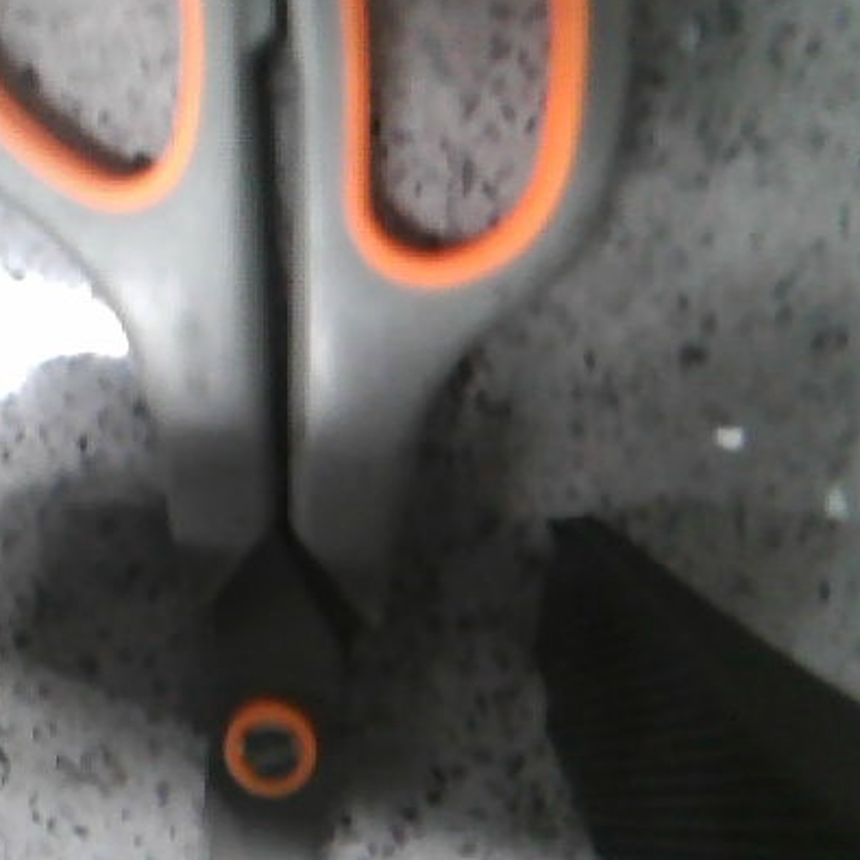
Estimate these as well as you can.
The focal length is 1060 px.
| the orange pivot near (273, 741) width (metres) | 0.01 |
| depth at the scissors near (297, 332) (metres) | 0.12 |
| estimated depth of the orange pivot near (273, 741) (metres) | 0.12 |
